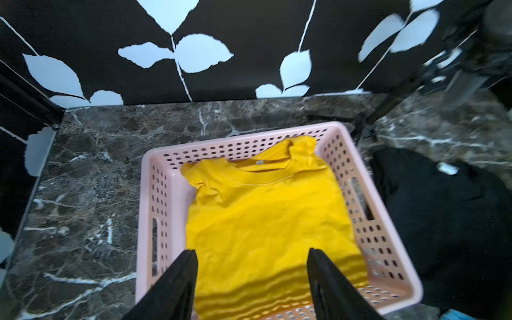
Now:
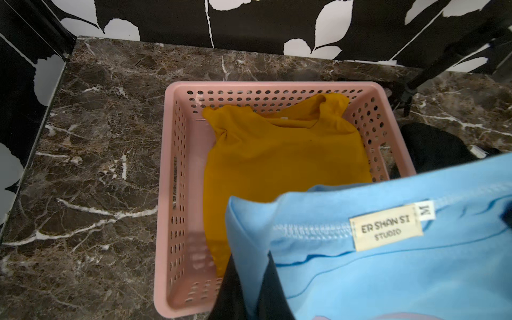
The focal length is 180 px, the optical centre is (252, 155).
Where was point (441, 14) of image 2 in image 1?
[389, 51]
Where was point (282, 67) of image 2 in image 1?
[255, 110]
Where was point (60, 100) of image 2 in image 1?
[49, 172]
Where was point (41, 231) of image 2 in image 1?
[27, 310]
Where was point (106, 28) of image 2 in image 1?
[91, 98]
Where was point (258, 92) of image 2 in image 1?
[230, 145]
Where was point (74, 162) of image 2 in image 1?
[61, 232]
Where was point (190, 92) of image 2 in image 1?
[166, 155]
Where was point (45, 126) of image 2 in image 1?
[33, 200]
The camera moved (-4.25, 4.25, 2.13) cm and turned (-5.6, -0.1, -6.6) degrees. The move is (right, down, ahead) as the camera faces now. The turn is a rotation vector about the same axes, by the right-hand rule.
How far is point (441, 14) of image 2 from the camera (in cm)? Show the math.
In image 1: (389, 51)
Lens distortion: small, but non-square pixels can throw off triangulation
Depth by eye ≈ 35.0 cm
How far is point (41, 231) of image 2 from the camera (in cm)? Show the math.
In image 1: (27, 310)
Lens distortion: small, but non-square pixels can throw off triangulation
Depth by eye ≈ 24.3 cm
